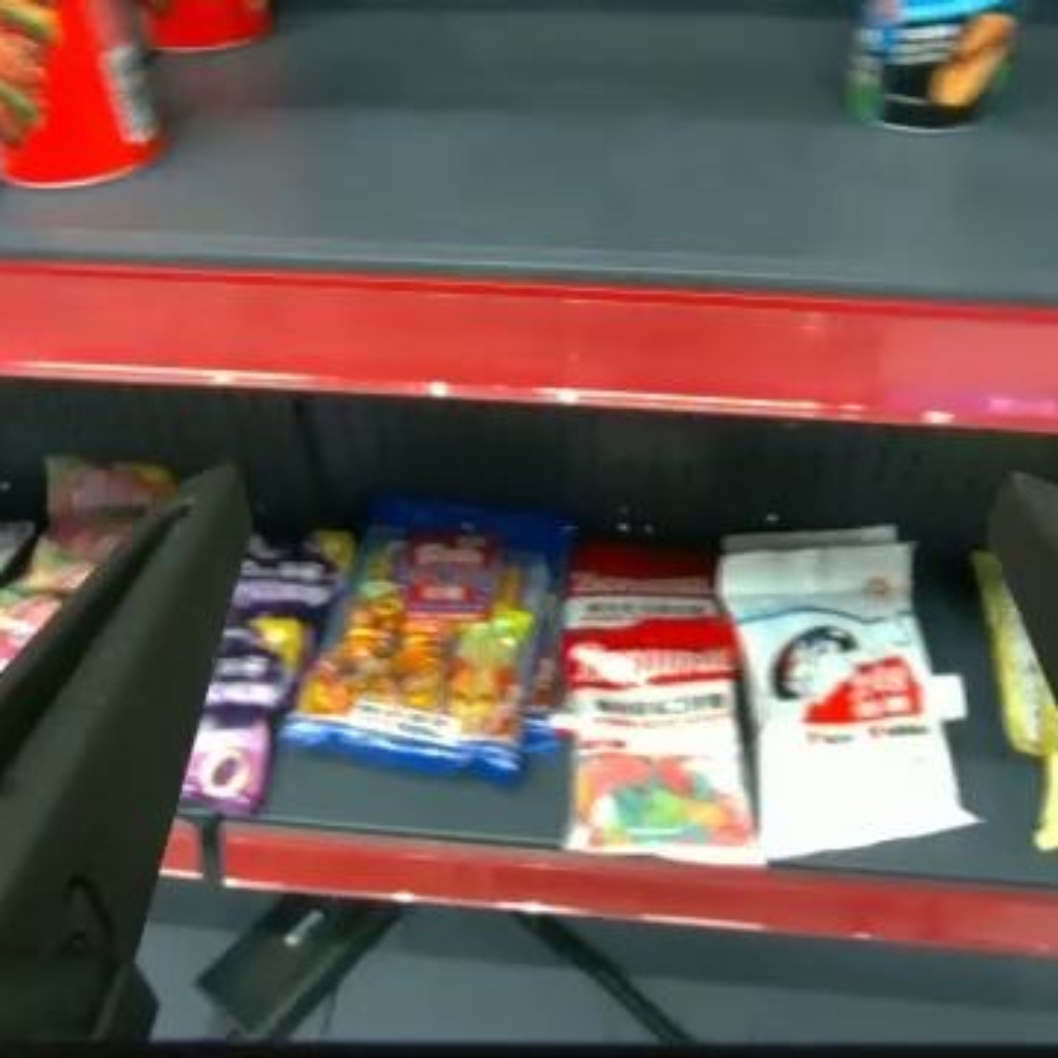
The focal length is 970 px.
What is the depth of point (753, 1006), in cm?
93.6
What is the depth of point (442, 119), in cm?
43.2
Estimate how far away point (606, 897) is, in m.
0.628
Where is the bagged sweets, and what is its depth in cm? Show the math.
Location: (762, 721)
Opposite edges: (822, 533), (873, 843)
Span in the image = sqrt((873 - 822)^2 + (843 - 533)^2) = 314 px
Real span ≈ 23.1 cm
Depth = focal length * real span / span in the image = 970 * 23.1 / 314 = 71.4 cm
